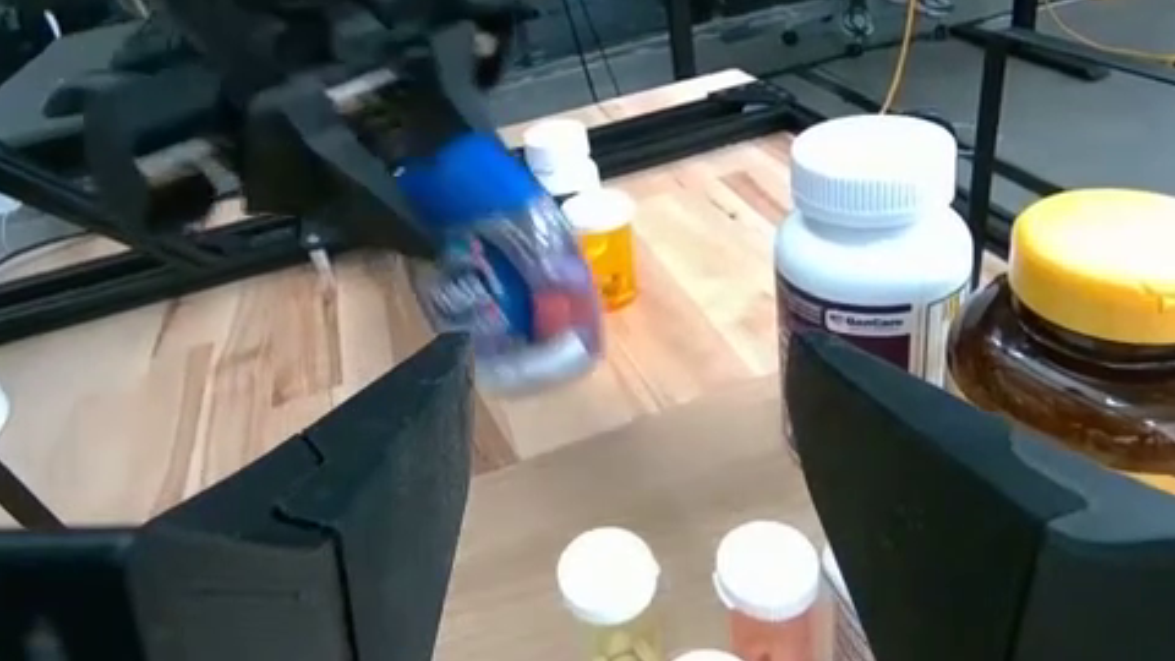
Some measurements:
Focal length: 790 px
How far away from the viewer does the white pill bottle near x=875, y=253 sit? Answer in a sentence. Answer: I'd estimate 24.4 centimetres.
